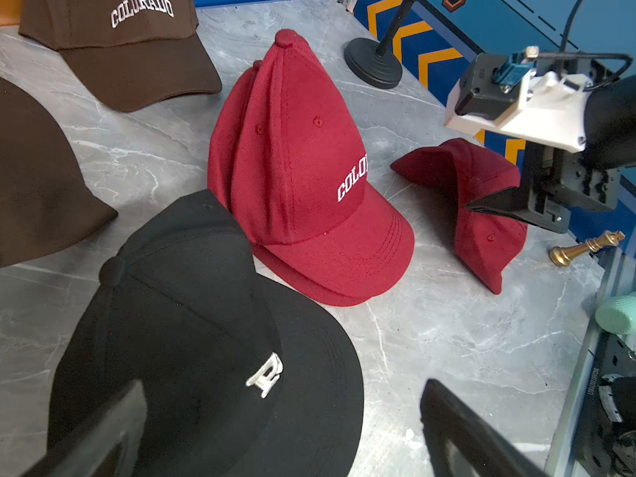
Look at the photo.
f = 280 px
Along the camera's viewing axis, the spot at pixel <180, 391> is 14.1 cm out.
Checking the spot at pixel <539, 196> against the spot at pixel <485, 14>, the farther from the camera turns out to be the spot at pixel <485, 14>.
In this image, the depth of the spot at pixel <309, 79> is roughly 22.7 cm.
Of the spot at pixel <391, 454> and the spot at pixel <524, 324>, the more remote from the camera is the spot at pixel <524, 324>.
